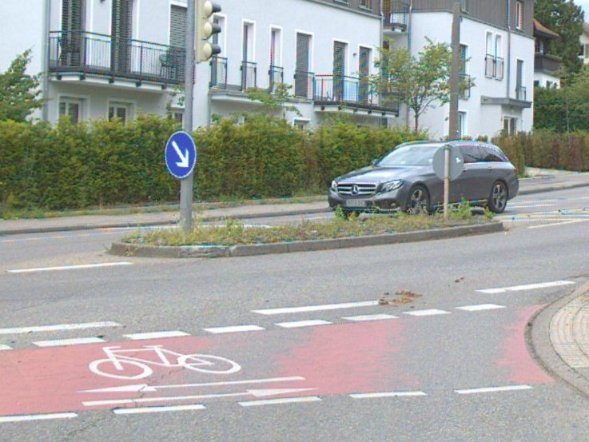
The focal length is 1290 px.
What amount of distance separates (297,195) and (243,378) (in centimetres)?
2634

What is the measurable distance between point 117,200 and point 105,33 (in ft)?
29.3

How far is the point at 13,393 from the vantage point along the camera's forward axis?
8.14 metres

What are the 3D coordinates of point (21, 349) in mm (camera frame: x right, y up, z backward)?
(-1958, -880, -9782)

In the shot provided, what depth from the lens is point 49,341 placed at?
10231 millimetres

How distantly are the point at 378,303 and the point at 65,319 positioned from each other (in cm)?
295

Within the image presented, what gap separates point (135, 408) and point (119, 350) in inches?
80.2

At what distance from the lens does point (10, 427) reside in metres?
7.16

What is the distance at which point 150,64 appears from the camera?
132 ft

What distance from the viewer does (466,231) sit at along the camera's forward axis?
2102 cm

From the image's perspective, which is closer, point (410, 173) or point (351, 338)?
point (351, 338)

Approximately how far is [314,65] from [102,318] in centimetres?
3810

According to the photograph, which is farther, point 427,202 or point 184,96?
point 184,96

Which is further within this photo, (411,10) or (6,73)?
(411,10)

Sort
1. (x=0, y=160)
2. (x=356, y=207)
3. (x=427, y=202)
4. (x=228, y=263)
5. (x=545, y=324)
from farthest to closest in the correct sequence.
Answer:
(x=0, y=160) → (x=427, y=202) → (x=356, y=207) → (x=228, y=263) → (x=545, y=324)

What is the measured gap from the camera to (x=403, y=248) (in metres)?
18.3

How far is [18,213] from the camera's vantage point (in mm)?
28312

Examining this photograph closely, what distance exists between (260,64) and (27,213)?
18547 millimetres

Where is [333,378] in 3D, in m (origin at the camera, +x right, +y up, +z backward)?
(0.26, -0.99, -8.61)

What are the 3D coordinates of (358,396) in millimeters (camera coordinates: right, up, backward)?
(398, -1033, -8083)

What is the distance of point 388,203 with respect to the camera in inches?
856

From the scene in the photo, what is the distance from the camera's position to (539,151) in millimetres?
56357

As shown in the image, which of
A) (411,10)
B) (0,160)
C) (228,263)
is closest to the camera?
(228,263)
